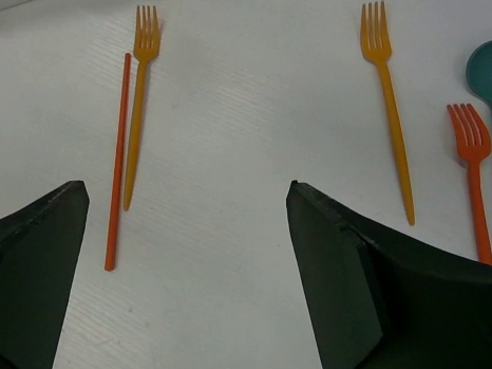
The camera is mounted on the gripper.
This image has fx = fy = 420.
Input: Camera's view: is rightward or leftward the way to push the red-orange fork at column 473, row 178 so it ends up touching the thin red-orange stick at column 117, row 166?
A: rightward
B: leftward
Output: B
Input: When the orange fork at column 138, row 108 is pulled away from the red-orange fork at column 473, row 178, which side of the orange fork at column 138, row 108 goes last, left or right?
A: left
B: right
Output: B
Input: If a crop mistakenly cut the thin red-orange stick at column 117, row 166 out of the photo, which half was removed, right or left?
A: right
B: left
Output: B
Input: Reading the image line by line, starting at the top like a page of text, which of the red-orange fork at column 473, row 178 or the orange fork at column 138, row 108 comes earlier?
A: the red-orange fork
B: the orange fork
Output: B
